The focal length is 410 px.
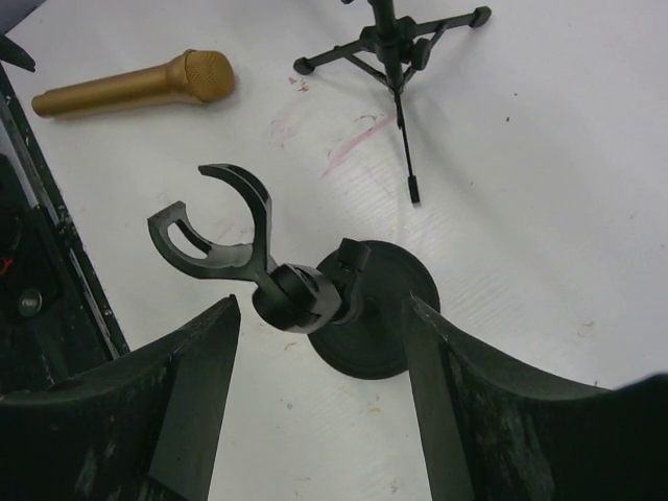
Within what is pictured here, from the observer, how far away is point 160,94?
0.401 metres

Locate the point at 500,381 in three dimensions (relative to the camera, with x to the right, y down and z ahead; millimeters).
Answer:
(29, 23, 73)

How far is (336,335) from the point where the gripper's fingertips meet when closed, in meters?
0.203

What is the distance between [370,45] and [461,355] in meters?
0.278

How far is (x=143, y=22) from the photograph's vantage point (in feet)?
1.498

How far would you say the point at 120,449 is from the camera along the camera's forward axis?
0.069 m

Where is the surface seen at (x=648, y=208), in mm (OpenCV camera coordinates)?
(242, -35, 314)

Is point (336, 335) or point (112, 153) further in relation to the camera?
point (112, 153)

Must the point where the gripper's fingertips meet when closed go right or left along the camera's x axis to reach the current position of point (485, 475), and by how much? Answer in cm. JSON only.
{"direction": "right", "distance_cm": 3.2}

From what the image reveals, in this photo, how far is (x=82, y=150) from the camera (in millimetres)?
450

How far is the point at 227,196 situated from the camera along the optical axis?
0.400 metres

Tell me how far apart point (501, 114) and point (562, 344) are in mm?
197

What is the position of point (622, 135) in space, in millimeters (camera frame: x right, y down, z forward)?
(230, -95, 326)

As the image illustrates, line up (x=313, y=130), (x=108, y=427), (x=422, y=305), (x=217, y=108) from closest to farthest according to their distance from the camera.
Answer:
(x=108, y=427) → (x=422, y=305) → (x=313, y=130) → (x=217, y=108)

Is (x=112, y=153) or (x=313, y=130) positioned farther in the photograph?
(x=112, y=153)

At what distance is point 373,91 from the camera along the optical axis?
0.381 m

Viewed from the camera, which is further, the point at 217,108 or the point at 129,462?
the point at 217,108

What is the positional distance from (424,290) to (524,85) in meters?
0.198

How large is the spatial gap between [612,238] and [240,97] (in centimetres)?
35.8

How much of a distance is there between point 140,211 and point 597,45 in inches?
17.71

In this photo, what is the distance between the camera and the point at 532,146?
0.341 metres

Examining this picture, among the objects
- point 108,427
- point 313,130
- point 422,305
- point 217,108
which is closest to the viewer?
point 108,427

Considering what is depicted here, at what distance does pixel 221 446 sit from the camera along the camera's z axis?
14.36 inches

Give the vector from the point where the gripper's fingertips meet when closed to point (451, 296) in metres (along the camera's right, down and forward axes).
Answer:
(0.101, 0.017, 0.189)

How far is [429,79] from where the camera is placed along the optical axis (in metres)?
0.370

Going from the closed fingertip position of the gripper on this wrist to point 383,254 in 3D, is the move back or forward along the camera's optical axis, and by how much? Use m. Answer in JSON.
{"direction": "forward", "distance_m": 0.200}

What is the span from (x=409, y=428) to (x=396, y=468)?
33mm
